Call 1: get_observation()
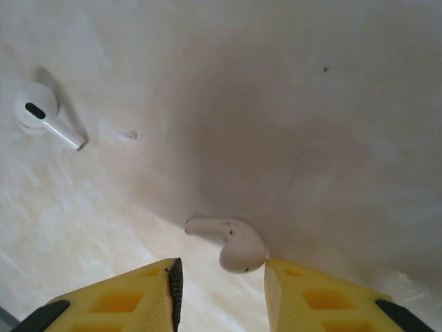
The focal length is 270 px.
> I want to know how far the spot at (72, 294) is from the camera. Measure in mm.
67
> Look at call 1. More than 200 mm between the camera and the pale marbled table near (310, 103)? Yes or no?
no
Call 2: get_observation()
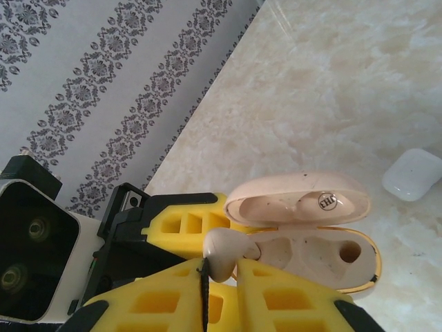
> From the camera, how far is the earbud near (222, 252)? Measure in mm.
89
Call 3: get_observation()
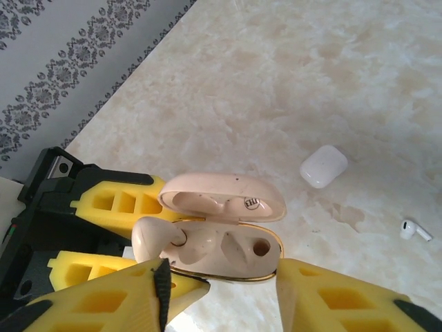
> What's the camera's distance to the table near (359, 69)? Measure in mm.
420
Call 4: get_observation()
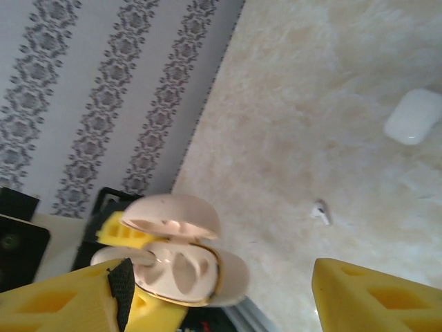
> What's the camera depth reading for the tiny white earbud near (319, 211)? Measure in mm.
359
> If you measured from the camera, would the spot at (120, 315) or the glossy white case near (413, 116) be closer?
spot at (120, 315)
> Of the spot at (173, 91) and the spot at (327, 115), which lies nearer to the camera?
spot at (327, 115)
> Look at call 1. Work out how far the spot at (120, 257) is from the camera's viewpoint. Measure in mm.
130
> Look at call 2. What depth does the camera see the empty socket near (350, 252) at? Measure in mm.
102
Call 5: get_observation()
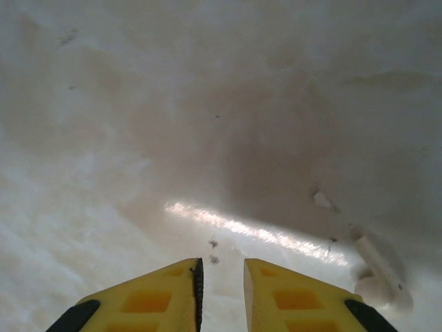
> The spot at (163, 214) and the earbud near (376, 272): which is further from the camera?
spot at (163, 214)
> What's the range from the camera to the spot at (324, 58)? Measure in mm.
92
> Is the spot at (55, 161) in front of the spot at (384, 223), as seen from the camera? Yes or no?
no
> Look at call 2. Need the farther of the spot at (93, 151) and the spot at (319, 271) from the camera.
spot at (93, 151)
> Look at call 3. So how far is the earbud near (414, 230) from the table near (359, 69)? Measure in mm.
252
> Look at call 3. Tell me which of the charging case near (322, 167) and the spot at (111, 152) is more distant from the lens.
spot at (111, 152)
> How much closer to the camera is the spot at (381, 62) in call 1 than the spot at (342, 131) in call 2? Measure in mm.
323
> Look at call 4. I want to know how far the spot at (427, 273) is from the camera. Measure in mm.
263
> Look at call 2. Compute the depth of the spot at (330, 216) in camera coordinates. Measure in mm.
101
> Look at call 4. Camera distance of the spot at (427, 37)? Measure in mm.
315
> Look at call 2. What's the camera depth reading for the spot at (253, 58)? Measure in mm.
590
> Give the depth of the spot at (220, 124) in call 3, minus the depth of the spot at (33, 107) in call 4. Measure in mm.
-72
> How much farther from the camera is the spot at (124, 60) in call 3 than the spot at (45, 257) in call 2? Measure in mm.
508
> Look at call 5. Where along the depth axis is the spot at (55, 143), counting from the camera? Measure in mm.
134
